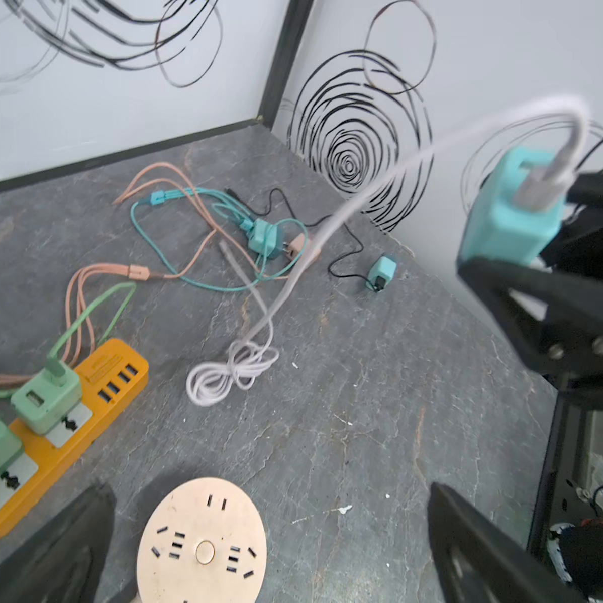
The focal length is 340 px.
The round socket located at (202, 543) is the target; the vertical direction the orange strip located at (109, 375) needs to travel in the image is down.
The horizontal direction the orange strip located at (109, 375) must move in the image to reach the round socket located at (202, 543) is right.
